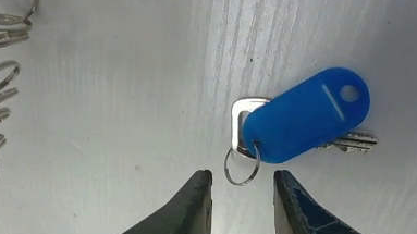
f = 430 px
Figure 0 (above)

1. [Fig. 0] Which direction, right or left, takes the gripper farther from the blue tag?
left
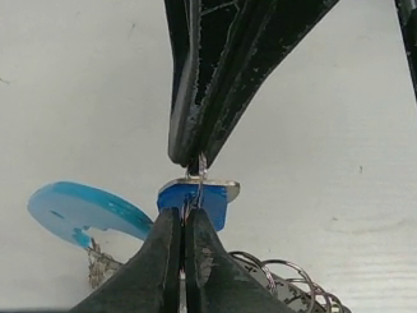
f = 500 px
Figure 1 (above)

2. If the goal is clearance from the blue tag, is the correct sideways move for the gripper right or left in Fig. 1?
right
